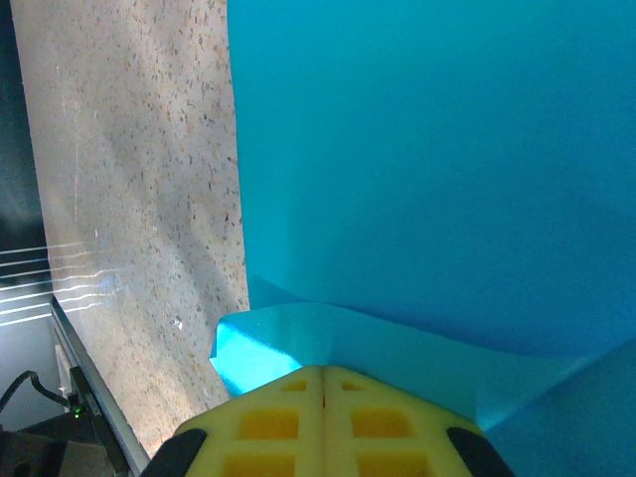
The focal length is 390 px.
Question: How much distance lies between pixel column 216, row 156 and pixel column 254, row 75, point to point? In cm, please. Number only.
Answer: 3.5

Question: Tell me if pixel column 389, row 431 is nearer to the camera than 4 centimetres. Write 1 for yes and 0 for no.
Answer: 0

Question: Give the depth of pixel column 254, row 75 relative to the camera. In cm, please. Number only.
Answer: 10.3

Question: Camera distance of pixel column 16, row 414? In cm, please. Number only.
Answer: 61.9

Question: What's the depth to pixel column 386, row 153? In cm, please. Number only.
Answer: 7.6

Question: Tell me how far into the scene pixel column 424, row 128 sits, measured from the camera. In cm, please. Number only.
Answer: 6.9

